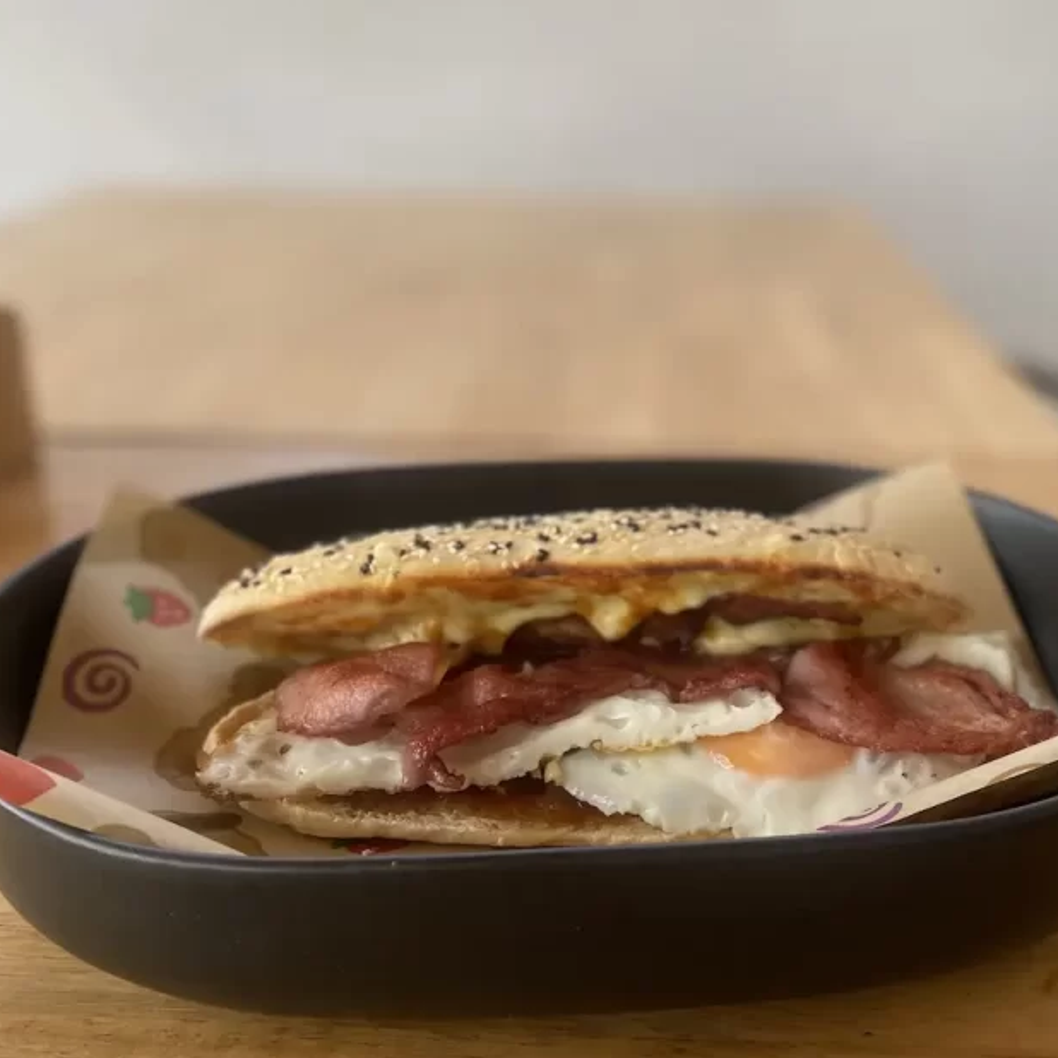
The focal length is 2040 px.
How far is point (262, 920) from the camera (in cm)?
35.2
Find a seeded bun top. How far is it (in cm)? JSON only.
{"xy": [564, 581], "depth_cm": 43.3}
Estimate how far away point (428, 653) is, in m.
0.440
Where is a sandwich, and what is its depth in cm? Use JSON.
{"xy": [605, 678], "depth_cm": 44.0}
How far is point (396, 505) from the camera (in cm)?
53.1
